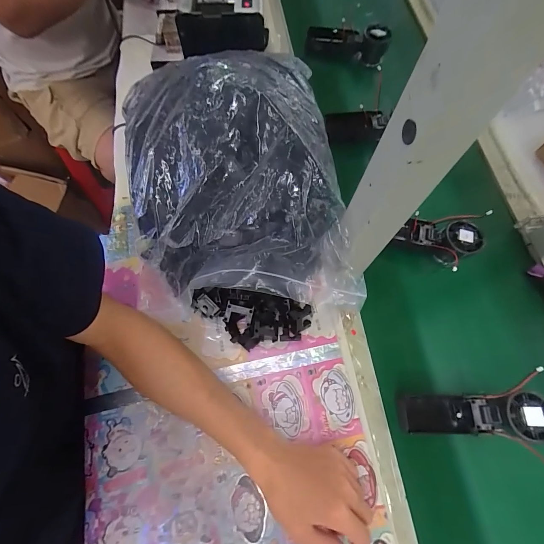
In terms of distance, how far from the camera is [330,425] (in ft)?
1.22

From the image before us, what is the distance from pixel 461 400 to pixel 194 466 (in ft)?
1.10

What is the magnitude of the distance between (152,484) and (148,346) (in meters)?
0.16

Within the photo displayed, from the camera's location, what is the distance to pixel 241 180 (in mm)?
342

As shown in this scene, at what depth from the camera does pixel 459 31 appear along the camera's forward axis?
15.1cm

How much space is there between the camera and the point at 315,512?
28.7 cm

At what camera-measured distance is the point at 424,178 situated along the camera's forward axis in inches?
8.42

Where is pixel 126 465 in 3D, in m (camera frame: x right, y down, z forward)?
(-0.171, 0.227, 0.354)

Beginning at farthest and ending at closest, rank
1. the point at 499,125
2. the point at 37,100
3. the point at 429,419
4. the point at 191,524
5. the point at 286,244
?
the point at 37,100 > the point at 499,125 > the point at 429,419 > the point at 191,524 > the point at 286,244

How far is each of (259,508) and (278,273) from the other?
270 millimetres

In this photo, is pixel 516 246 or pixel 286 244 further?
pixel 516 246

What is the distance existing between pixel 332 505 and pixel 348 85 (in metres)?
0.77

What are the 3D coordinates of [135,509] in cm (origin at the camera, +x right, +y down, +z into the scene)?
(-15.3, 26.6, 33.8)

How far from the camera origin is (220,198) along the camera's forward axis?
34.0 centimetres

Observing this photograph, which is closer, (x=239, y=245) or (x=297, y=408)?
(x=239, y=245)

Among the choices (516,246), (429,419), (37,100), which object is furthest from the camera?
(37,100)

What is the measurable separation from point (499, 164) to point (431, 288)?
27.4cm

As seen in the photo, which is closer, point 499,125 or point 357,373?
point 357,373

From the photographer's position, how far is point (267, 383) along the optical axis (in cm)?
39.0

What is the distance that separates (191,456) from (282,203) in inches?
12.26

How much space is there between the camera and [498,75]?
160mm

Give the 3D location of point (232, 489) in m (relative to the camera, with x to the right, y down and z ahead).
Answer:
(-0.046, 0.250, 0.347)

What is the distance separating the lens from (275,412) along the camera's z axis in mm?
377
